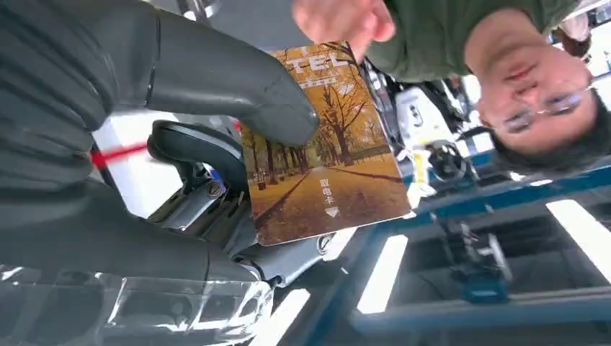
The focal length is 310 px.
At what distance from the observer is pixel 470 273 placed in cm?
190.4

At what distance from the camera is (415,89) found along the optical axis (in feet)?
5.58

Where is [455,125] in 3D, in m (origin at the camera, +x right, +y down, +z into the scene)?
(0.811, -0.270, 1.687)

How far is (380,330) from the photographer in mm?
2281

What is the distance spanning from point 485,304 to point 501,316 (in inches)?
7.54

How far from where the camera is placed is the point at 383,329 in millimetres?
2271

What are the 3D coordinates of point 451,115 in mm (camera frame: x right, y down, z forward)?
(784, -324, 1681)

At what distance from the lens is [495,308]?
1926 millimetres

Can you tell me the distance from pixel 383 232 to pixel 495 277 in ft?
6.49

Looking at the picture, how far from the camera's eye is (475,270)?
6.205 feet

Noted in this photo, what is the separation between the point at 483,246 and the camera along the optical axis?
184.2 cm

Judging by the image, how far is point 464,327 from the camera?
2030 mm

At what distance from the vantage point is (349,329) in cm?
242.9

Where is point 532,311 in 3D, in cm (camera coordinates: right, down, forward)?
(133.9, 81.0, 183.1)
